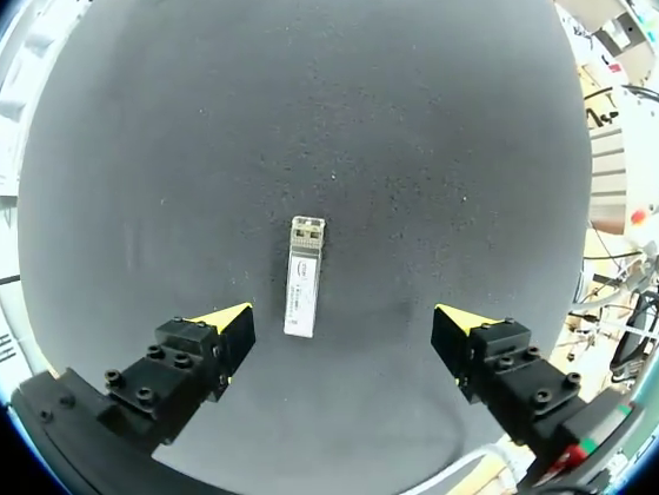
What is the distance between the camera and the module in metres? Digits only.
0.106
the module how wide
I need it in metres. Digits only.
0.014
